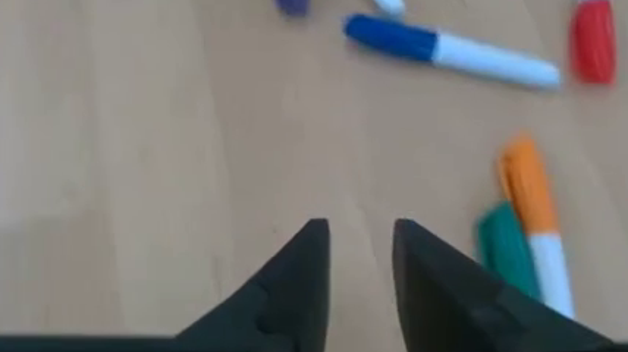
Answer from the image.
Q: Relative to the gripper in the camera image, which side does the green-capped marker at (504, 247) occupy, right or left?
A: right
Q: If the image were displayed upside down on a monitor, which of the orange-capped marker at (523, 176) or the blue marker at (418, 44) would a viewer see further up the screen?
A: the orange-capped marker
Q: Cutting the print down the middle and keeping only the right piece, would you still have most of the green-capped marker at (504, 247)?
A: yes
Q: Should the camera swing right or left to carry the orange-capped marker at (523, 176) away from the centre of the view?
A: left
Q: Suppose the blue marker at (418, 44) is dragged straight away from the orange-capped marker at (523, 176). Which way does it move in the camera's view, left or right?
A: left
Q: If your eyes travel down the frame, which of the orange-capped marker at (523, 176) or the blue marker at (418, 44) is the final one they meet?
A: the orange-capped marker
